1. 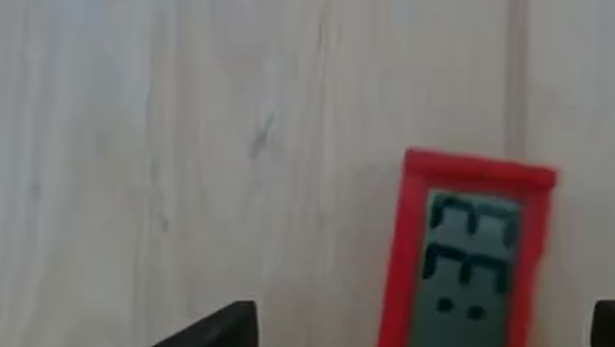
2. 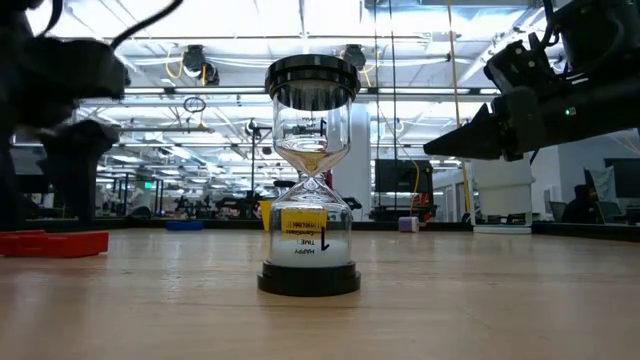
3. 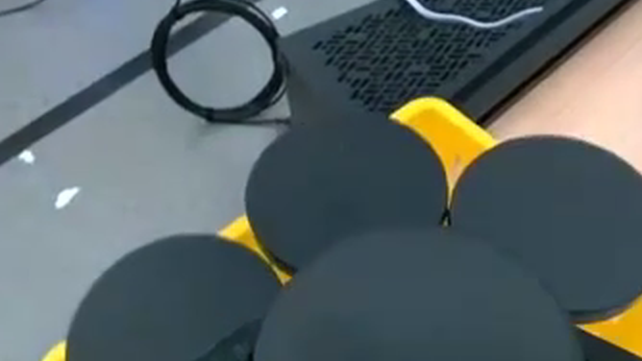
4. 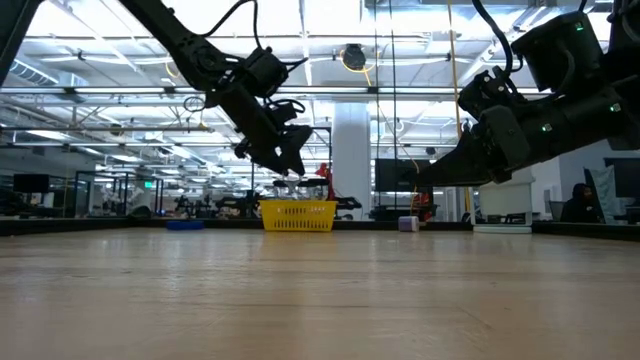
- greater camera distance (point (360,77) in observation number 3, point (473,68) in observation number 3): point (360,77) in observation number 3
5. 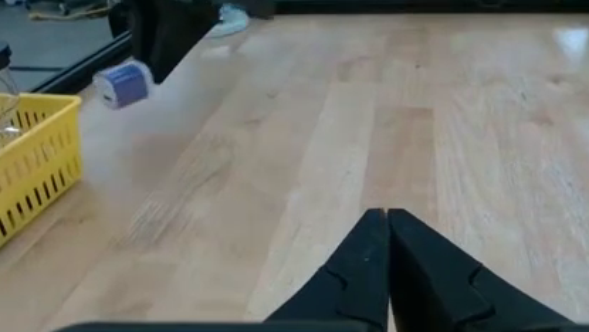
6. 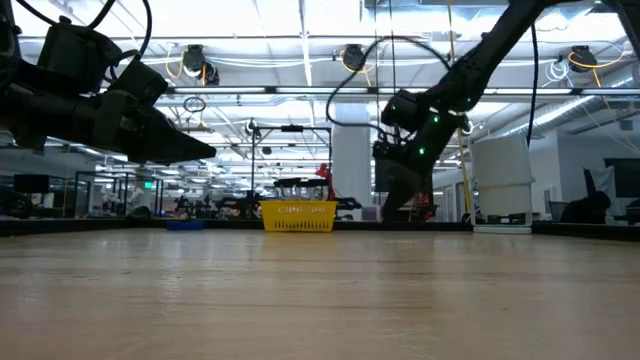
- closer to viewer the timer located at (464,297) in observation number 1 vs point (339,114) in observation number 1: timer located at (464,297) in observation number 1
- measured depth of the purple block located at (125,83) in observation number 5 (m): 0.385
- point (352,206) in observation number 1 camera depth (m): 0.134
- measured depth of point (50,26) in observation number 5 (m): 3.566
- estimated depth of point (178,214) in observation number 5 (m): 0.295
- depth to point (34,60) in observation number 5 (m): 3.025
